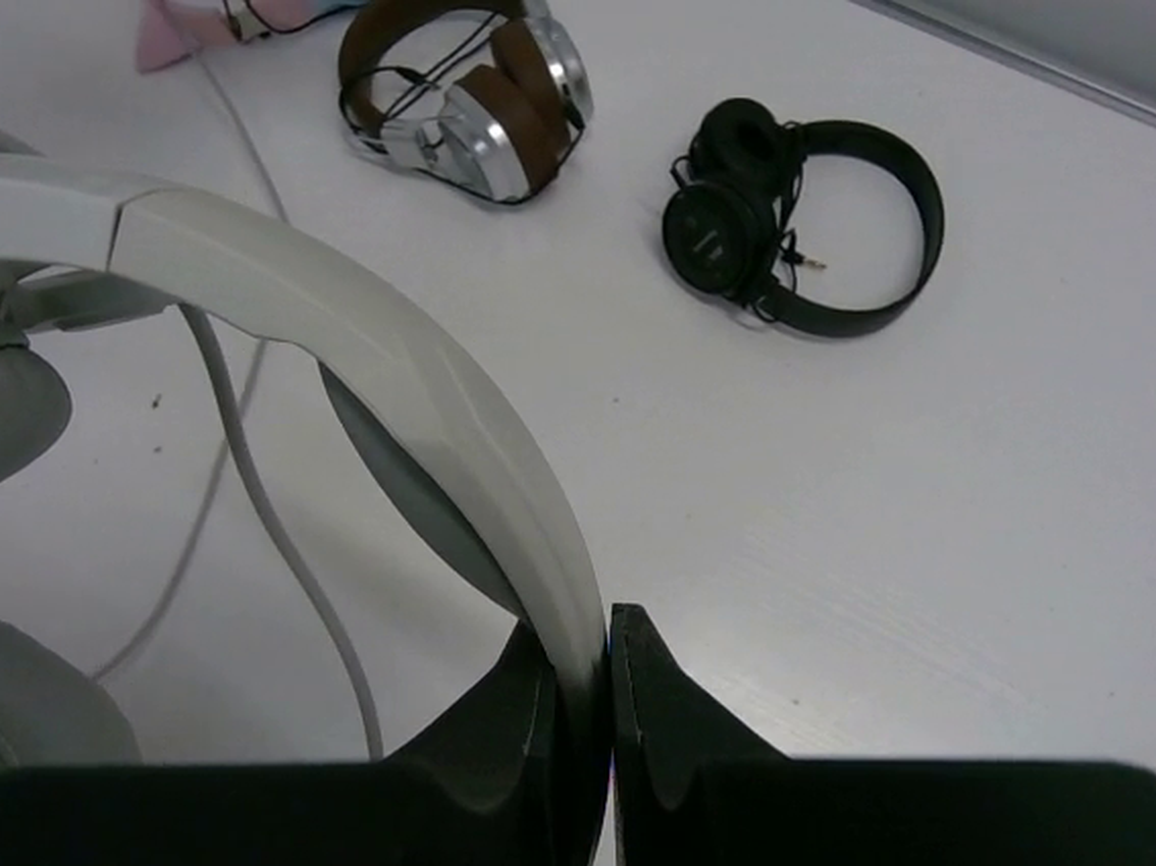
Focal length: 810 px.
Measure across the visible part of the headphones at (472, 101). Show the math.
Actual size ≈ 16.8 cm
Edges: (341, 101), (592, 101)
Size in pixels = 592 - 341 = 251 px
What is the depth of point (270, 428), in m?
0.49
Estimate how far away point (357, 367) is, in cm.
9.9
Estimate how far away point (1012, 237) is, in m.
0.52
